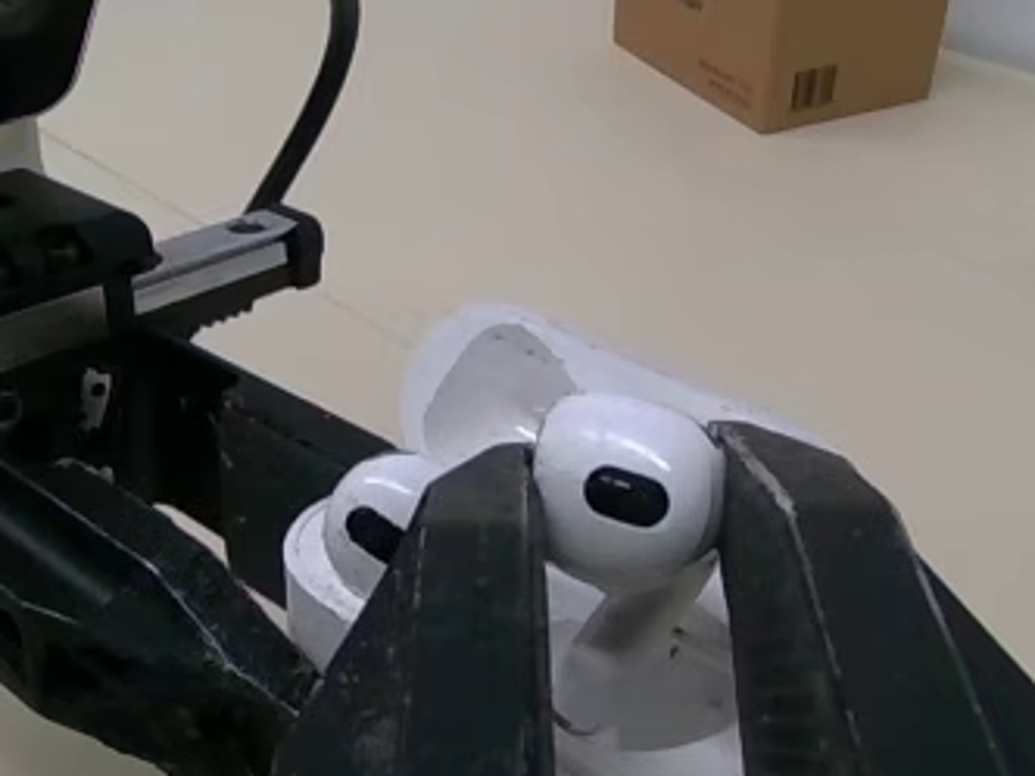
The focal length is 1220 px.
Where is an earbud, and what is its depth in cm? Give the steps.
Position in the image: (372, 506)
Edge pixels: (337, 570), (402, 453)
Size in pixels = √((402 - 337)² + (570 - 453)²) = 134 px
True size ≈ 1.3 cm
Depth = focal length × true size / size in pixels = 1220 × 1.3 / 134 = 11.8 cm
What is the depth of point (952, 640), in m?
0.069
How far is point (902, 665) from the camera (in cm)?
6.6
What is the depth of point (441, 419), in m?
0.120
